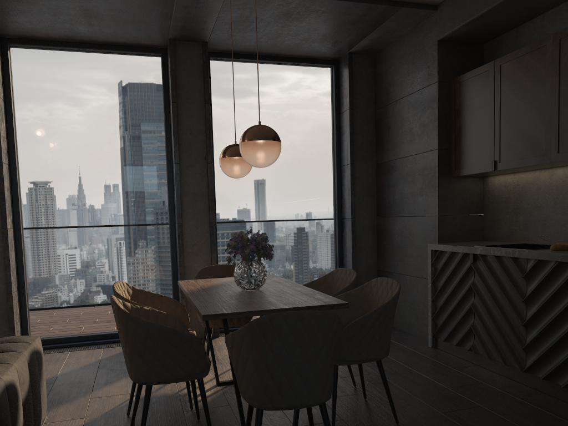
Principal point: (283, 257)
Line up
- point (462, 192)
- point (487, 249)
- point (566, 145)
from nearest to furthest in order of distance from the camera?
point (566, 145), point (487, 249), point (462, 192)

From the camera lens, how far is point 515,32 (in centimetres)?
411

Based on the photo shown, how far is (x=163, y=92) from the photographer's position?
5.06 meters

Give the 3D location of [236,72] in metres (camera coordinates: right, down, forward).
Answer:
(-0.51, -2.00, 5.30)

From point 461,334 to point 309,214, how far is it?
2265 millimetres

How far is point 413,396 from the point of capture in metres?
3.31

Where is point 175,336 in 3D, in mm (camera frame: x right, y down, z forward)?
(-549, 396, 2468)

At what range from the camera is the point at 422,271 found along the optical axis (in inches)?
187

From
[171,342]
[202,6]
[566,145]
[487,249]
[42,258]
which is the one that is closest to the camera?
[171,342]

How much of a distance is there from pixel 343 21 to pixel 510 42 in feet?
4.79

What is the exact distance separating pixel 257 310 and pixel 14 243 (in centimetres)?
337

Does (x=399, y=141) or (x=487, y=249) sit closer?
(x=487, y=249)

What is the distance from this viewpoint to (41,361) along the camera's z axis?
2.79m

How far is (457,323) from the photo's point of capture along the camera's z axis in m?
4.10

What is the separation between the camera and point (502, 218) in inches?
172

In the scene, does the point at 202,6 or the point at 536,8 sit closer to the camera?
the point at 536,8

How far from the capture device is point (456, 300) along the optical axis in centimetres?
414

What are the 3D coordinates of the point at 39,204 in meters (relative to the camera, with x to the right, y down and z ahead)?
(-2.42, -0.53, 4.83)

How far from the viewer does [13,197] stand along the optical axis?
4730mm

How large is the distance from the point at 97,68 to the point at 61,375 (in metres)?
3.00

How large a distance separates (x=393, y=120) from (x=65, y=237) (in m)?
3.58

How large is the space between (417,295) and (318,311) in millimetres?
3054

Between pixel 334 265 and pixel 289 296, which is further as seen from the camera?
pixel 334 265
